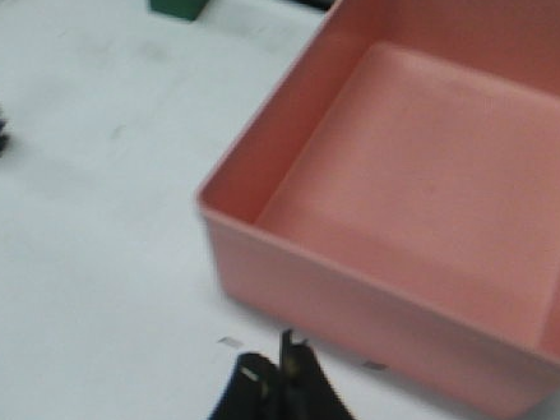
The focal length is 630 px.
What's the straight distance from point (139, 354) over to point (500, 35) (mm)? 396 mm
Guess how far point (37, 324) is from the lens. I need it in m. Roughly 0.426 m.
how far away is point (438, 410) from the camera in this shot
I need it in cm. Point (438, 410) sits about 39.9 cm away.
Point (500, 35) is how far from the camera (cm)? It's 54.8 cm away.
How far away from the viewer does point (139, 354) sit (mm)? Roughly 416 mm from the viewpoint.
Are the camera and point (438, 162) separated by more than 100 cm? No.
